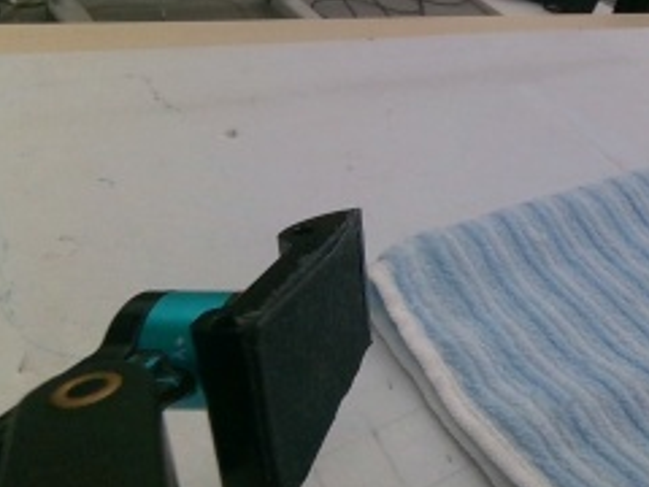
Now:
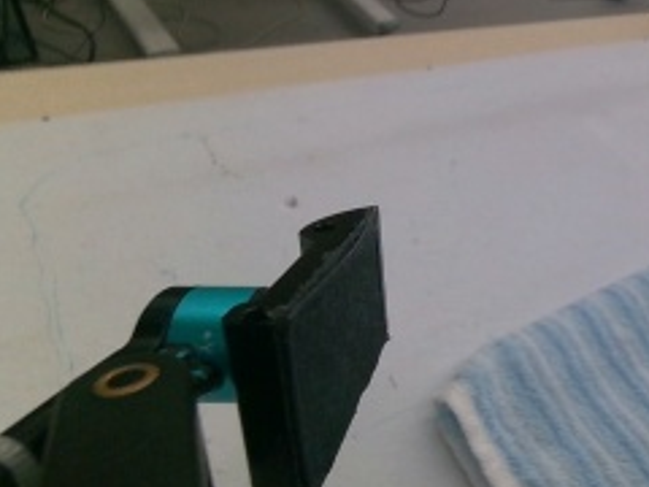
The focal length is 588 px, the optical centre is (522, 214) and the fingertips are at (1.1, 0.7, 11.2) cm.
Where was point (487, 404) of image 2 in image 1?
[407, 282]
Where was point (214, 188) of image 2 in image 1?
[156, 117]
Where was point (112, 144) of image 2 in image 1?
[54, 81]
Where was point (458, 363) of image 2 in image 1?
[381, 250]
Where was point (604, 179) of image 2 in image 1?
[531, 128]
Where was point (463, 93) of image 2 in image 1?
[403, 60]
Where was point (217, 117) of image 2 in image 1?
[161, 64]
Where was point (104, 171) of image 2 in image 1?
[45, 100]
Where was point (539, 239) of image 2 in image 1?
[465, 166]
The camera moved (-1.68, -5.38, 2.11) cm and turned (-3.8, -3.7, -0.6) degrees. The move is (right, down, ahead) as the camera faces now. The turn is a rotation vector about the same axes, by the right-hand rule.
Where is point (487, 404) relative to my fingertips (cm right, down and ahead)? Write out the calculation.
Match in image 1: (407, 282)
Lens distortion: small
Without the rotation = (407, 282) rotated by (3.8, 3.7, 0.6) degrees = (446, 241)
Shift in y = 241 - 404 = -163 px
Pixels from centre = 241 - 214 = 27 px
Depth = (focal length * move down - pixels from centre * move ahead) / shift = (588 * (-5.38) - 27 * 2.11) / (-163) = (-3163.44 - 56.97) / (-163) = -3220.41 / (-163) = 19.8 cm
Right of the camera = (x - centre x) * depth / focal length = (487 - 522) * 19.8 / 588 = -1.2 cm
Down from the camera = (y - centre y) * depth / focal length = (404 - 214) * 19.8 / 588 = 6.4 cm
Offset = (right, down, depth) - fingertips = (-1.2, 6.4, 19.8) - (1.1, 0.7, 11.2) = (-2.3, 5.7, 8.6) cm
If I closed now, would that point be between the fingertips? no
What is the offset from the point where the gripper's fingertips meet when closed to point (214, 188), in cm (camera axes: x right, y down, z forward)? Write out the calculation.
Match in image 1: (156, 117)
Lens distortion: small
Without the rotation = (156, 117) rotated by (3.8, 3.7, 0.6) degrees = (204, 77)
Shift in y = 77 - 188 = -111 px
Pixels from centre = 77 - 214 = -137 px
Depth = (focal length * move down - pixels from centre * move ahead) / shift = (588 * (-5.38) - (-137) * 2.11) / (-111) = (-3163.44 - (-289.07)) / (-111) = -2874.37 / (-111) = 25.9 cm
Right of the camera = (x - centre x) * depth / focal length = (214 - 522) * 25.9 / 588 = -13.6 cm
Down from the camera = (y - centre y) * depth / focal length = (188 - 214) * 25.9 / 588 = -1.1 cm
Offset = (right, down, depth) - fingertips = (-13.6, -1.1, 25.9) - (1.1, 0.7, 11.2) = (-14.7, -1.8, 14.7) cm
If I closed now, would that point be between the fingertips? no
